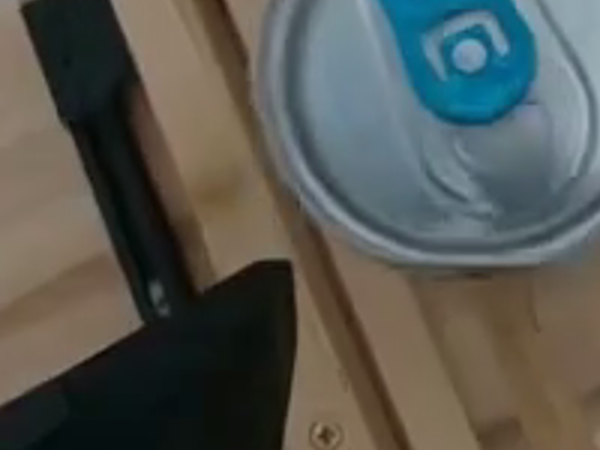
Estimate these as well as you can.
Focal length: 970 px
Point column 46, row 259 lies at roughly 45.9 cm from the camera.
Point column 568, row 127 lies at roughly 11.0 cm from the camera.
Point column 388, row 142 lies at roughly 11.8 cm from the camera.
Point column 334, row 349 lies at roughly 25.4 cm from the camera.
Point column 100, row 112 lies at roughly 43.9 cm from the camera.
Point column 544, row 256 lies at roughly 11.0 cm from the camera.
